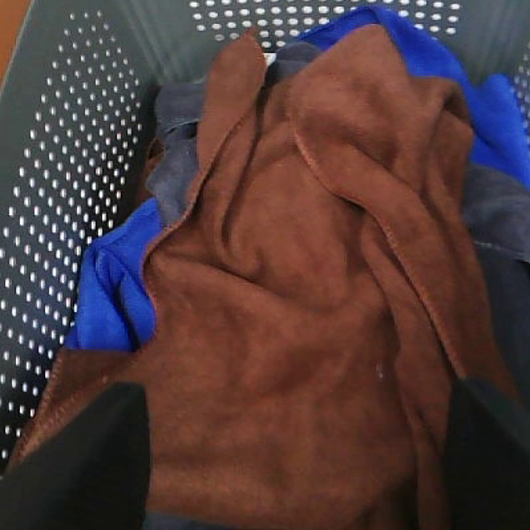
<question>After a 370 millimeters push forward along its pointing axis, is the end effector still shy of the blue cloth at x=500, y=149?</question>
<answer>No.</answer>
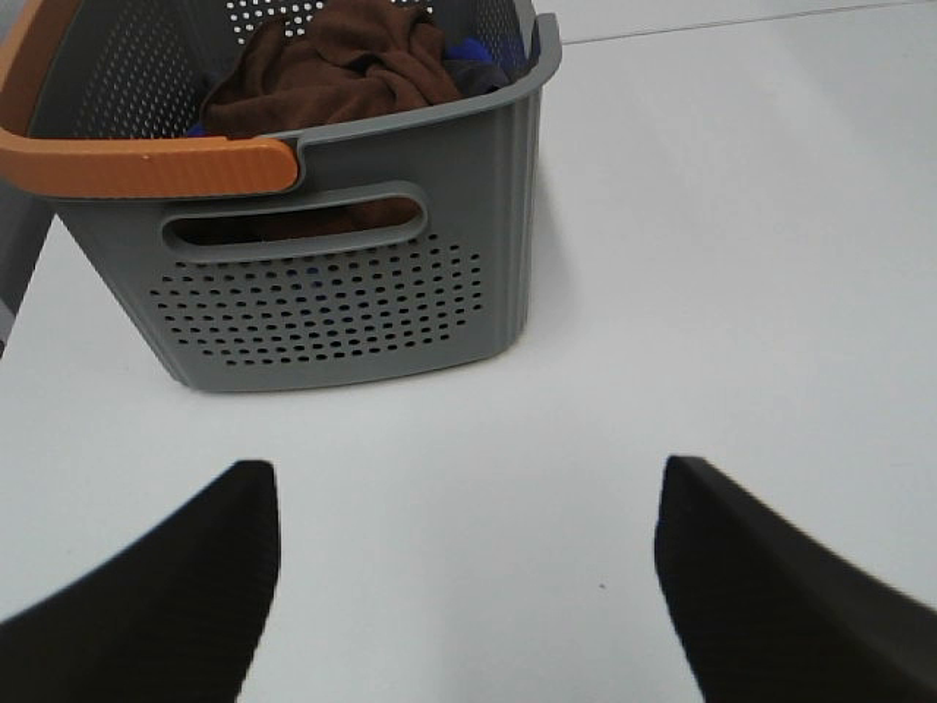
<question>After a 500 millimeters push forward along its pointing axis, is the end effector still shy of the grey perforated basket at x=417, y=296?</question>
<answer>No.</answer>
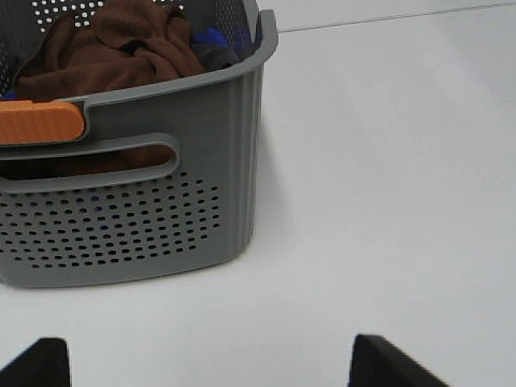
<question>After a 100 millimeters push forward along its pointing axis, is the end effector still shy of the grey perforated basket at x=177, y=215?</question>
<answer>Yes.</answer>
